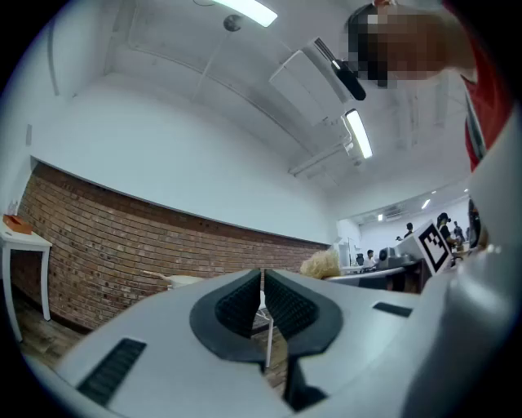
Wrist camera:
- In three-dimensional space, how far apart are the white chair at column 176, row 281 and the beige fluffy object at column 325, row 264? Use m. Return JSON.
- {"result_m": 1.232}
